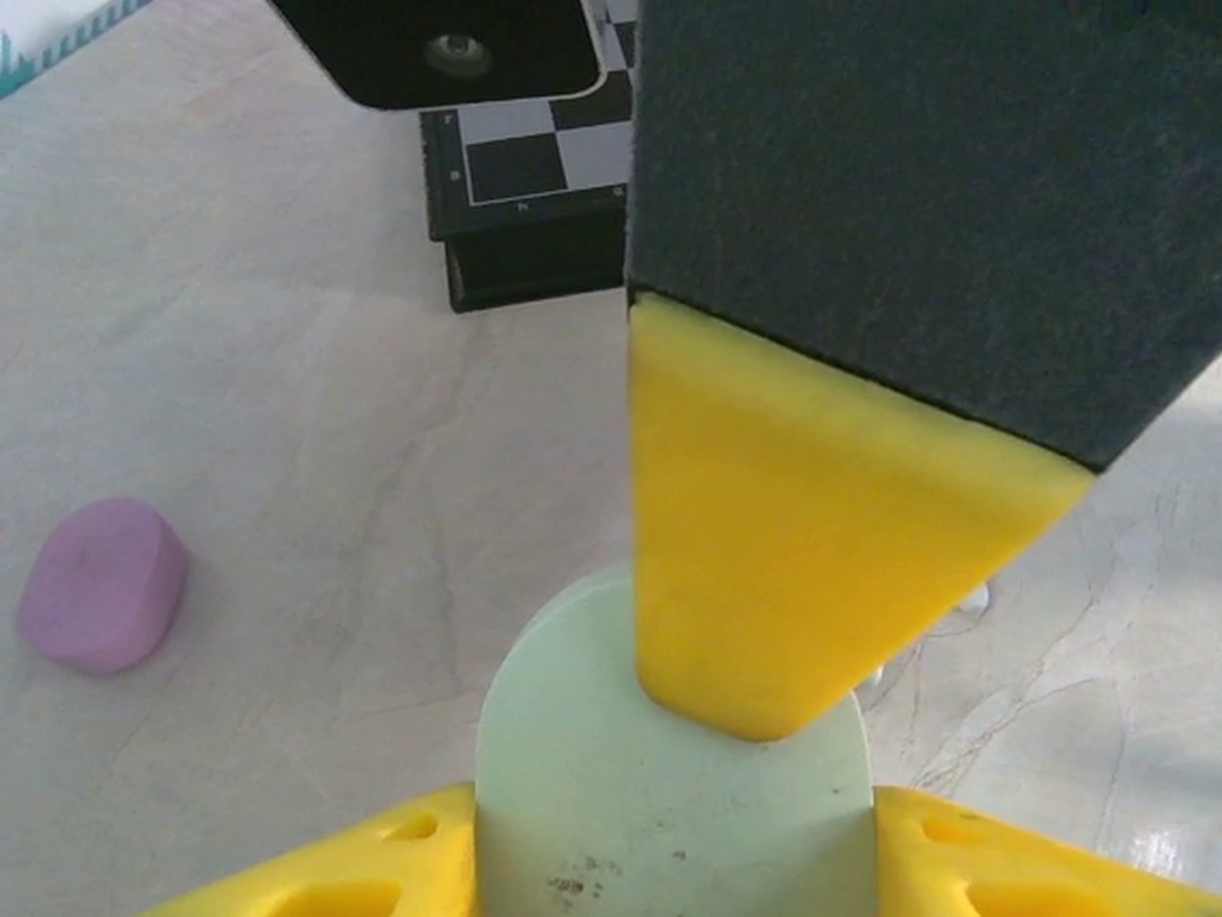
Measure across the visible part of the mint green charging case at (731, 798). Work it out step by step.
True span ≈ 3.7 cm
Endpoints: (476, 798), (872, 798)
Apparent span = 872 - 476 = 396 px
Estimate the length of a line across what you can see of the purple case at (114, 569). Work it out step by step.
True span ≈ 5.8 cm
Endpoints: (67, 665), (147, 503)
Apparent span = sqrt((147 - 67)^2 + (665 - 503)^2) = 181 px
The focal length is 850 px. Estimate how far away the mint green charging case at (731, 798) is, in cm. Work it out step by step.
Distance from the camera = focal length * true span / apparent span = 850 * 3.7 / 396 = 7.9 cm
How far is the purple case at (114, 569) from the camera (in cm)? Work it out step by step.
Distance from the camera = focal length * true span / apparent span = 850 * 5.8 / 181 = 27.2 cm
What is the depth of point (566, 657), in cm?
8.0
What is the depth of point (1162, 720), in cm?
27.5
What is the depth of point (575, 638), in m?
0.080
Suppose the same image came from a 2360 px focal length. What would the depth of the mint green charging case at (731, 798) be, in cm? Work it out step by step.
Distance from the camera = focal length * true span / apparent span = 2360 * 3.7 / 396 = 22.1 cm
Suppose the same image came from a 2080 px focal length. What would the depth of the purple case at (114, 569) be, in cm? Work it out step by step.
Distance from the camera = focal length * true span / apparent span = 2080 * 5.8 / 181 = 66.7 cm
